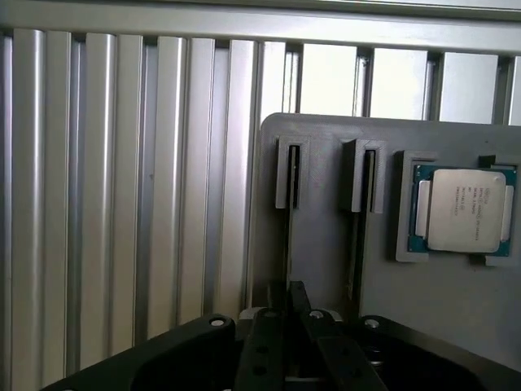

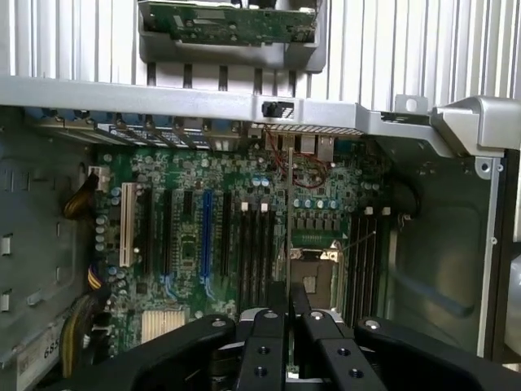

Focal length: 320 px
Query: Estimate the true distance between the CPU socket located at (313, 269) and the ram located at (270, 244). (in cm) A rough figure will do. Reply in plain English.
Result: It's about 6 cm.
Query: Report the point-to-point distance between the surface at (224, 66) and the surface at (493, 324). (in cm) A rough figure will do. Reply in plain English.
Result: Close to 35 cm.
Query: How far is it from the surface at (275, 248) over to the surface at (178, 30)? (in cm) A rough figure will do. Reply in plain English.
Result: They're about 25 cm apart.
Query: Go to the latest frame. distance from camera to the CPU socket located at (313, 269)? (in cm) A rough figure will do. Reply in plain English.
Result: 36 cm or so.
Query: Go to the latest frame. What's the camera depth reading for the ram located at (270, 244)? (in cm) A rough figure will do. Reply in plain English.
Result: Somewhere near 35 cm.
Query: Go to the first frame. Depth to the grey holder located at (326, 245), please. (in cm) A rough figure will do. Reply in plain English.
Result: Depth: 18 cm.
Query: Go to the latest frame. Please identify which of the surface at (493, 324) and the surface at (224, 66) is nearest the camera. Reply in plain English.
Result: The surface at (493, 324) is nearer.
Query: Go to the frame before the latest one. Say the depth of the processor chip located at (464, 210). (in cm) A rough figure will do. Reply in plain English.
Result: That's 16 cm.
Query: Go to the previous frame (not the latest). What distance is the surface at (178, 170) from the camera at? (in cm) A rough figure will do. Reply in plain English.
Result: About 19 cm from the camera.
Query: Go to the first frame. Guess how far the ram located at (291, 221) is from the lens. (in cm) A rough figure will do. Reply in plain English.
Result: Its depth is about 16 cm.
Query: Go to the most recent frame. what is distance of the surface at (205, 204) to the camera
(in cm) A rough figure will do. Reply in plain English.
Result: Roughly 34 cm.
